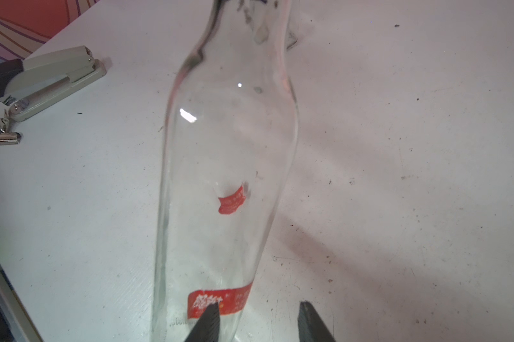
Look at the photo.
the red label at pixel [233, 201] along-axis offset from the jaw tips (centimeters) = 15.1
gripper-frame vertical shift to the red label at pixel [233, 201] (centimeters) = 2.9 down
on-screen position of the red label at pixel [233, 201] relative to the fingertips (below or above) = above
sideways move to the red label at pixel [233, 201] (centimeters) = 3.2 to the left
